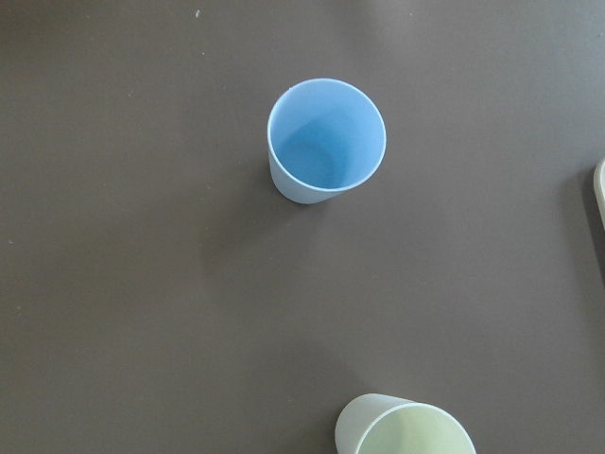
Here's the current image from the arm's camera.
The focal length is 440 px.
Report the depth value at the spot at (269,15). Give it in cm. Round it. Approximately 37 cm.
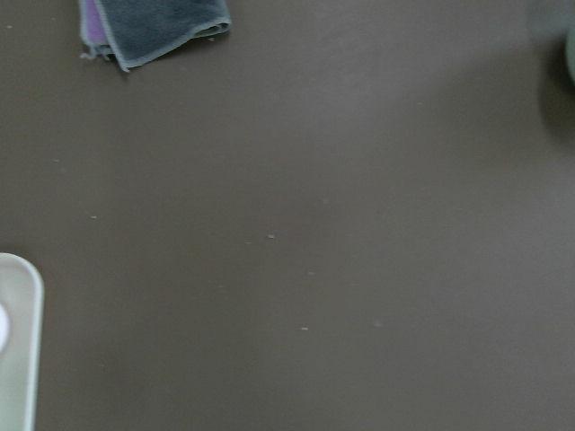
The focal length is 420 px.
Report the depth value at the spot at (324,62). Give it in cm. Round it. Approximately 37 cm.
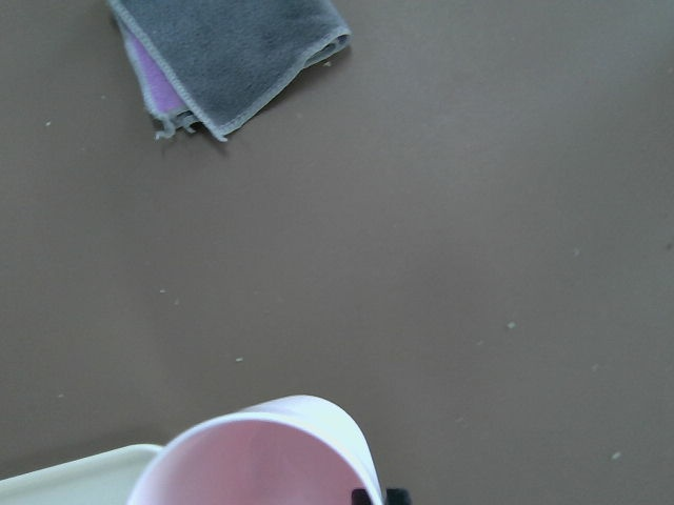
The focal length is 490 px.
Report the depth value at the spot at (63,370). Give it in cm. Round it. Approximately 29 cm.
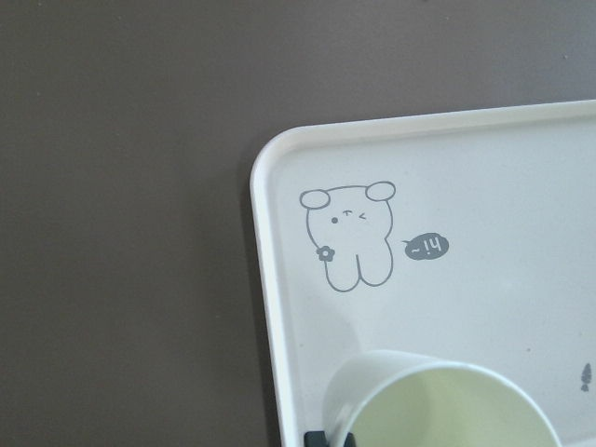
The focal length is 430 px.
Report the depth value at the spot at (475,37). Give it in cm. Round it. Approximately 29 cm.
